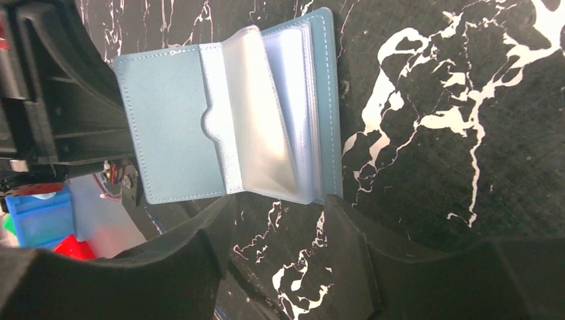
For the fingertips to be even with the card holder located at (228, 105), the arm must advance 67 mm.
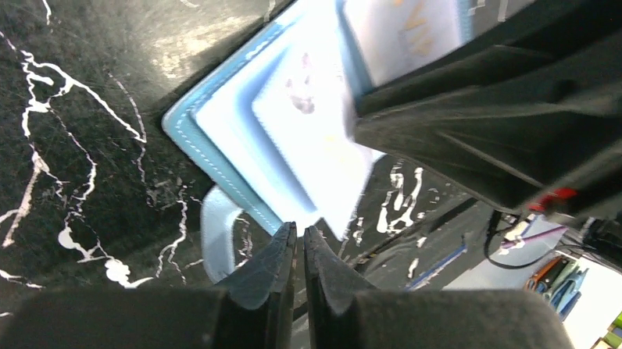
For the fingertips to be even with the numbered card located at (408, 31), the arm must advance 76 mm.
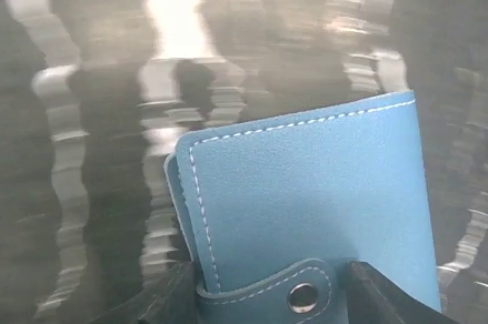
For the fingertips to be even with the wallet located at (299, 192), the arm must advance 14 mm.
